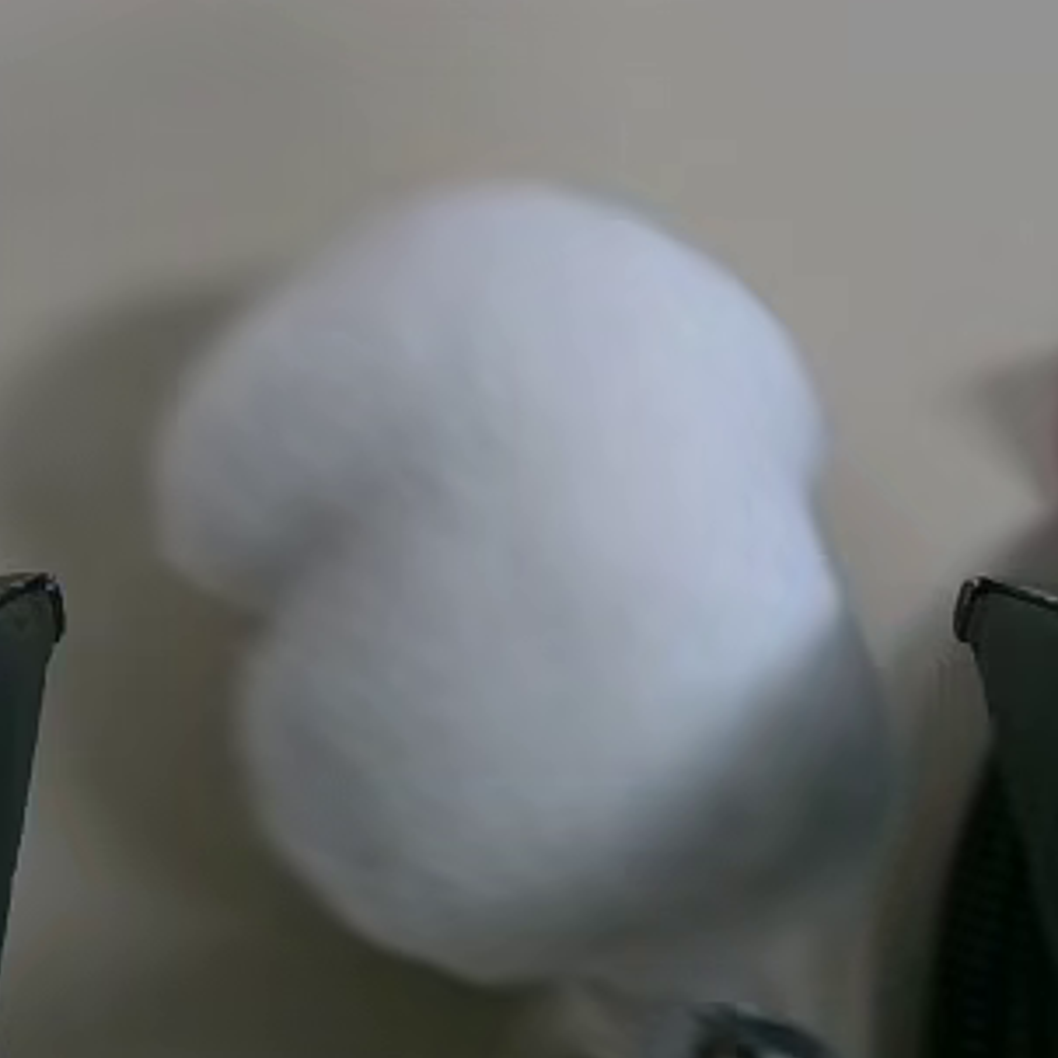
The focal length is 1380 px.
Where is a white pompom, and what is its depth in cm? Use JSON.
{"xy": [508, 570], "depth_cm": 9.1}
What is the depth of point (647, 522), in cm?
9.1
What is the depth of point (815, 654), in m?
0.096
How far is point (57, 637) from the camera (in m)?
0.106
